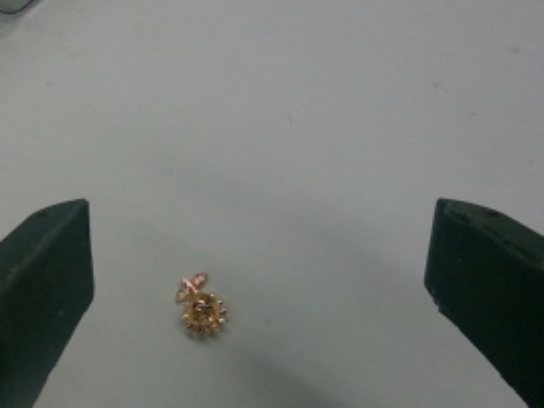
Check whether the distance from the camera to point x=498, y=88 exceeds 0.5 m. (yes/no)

no

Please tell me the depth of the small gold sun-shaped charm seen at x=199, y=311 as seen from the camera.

around 0.147 m

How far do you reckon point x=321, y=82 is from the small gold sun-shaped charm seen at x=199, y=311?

around 0.118 m

